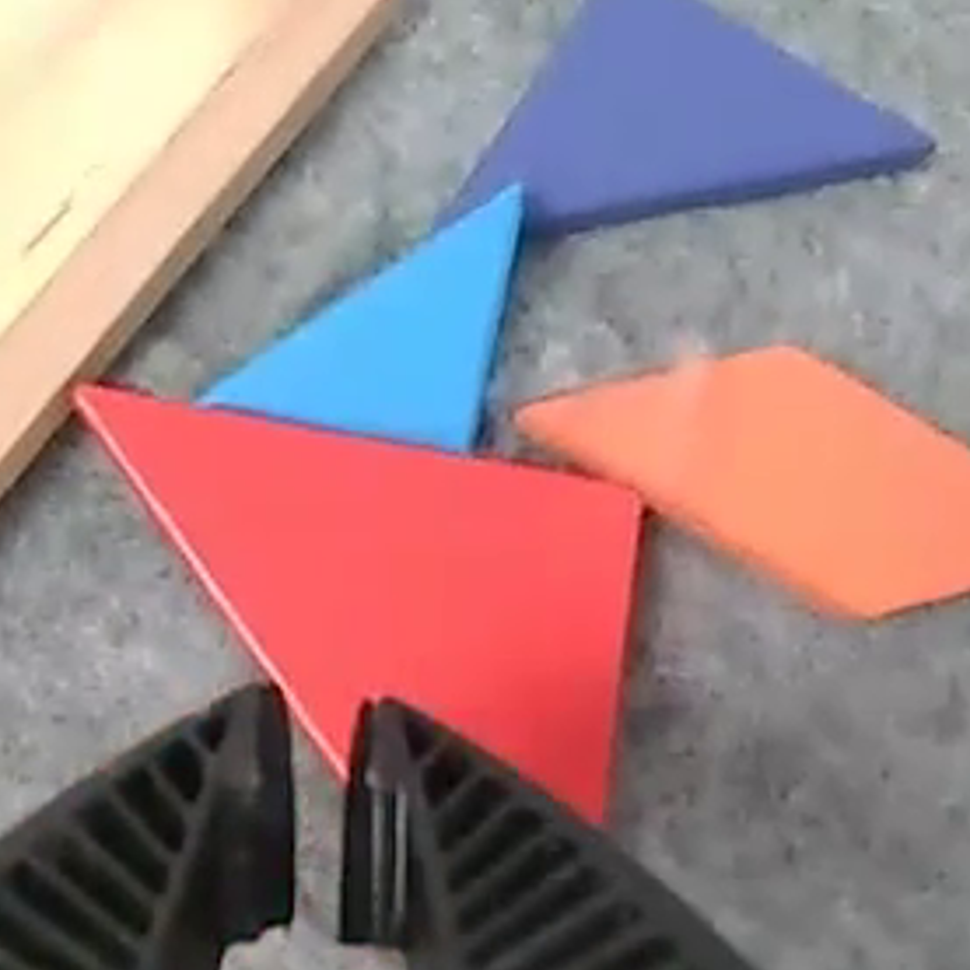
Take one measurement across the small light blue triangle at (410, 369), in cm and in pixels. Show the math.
Actual span ≈ 2.4 cm
Opposite edges: (355, 288), (465, 450)
Span in the image = sqrt((465 - 355)^2 + (450 - 288)^2) = 196 px
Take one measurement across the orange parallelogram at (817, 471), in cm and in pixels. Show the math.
Actual span ≈ 2.6 cm
Opposite edges: (761, 569), (867, 387)
Span in the image = sqrt((867 - 761)^2 + (569 - 387)^2) = 211 px
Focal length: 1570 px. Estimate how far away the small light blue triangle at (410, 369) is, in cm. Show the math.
Depth = focal length * actual span / span in the image = 1570 * 2.4 / 196 = 19.2 cm
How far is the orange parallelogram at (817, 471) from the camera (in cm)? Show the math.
Depth = focal length * actual span / span in the image = 1570 * 2.6 / 211 = 19.3 cm
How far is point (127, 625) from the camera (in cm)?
18.8
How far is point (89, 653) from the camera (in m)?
0.19
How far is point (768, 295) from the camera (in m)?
0.20
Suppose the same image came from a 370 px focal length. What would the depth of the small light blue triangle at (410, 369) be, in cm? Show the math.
Depth = focal length * actual span / span in the image = 370 * 2.4 / 196 = 4.5 cm
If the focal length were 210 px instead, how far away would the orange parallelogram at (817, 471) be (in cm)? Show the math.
Depth = focal length * actual span / span in the image = 210 * 2.6 / 211 = 2.6 cm
